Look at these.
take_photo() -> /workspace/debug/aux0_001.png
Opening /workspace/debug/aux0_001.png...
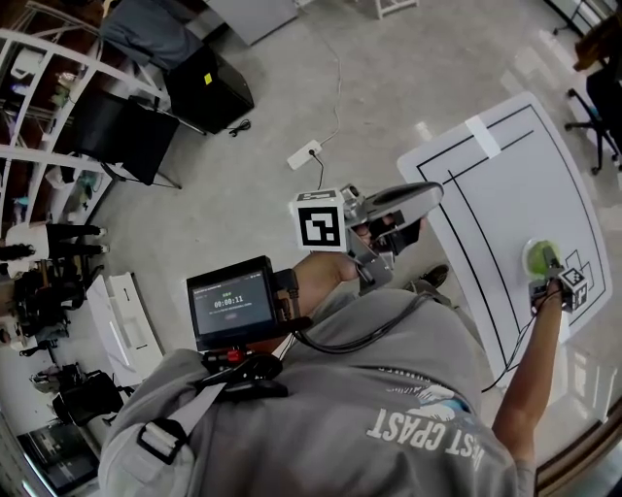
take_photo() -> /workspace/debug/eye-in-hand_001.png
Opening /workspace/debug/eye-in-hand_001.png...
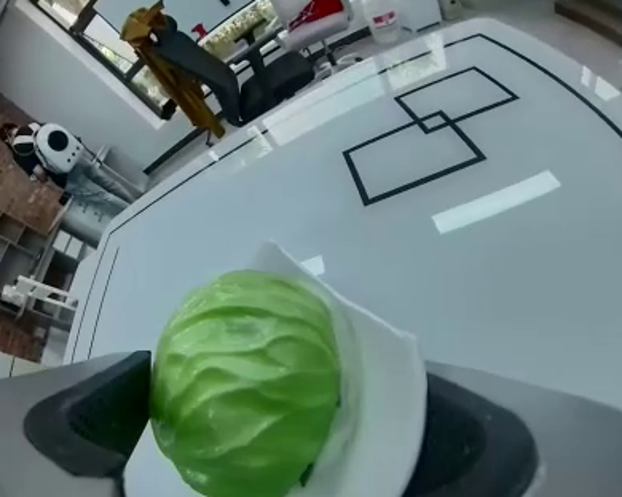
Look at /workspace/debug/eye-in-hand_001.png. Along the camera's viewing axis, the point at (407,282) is 14 cm out.
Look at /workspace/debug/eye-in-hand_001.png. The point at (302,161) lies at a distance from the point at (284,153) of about 3 cm.
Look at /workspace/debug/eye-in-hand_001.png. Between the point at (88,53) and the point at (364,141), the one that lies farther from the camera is the point at (88,53).
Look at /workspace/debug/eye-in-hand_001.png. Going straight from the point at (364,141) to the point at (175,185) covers 27 cm.
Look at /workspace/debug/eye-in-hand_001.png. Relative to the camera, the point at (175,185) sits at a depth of 31 cm.
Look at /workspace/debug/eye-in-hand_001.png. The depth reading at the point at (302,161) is 23 cm.
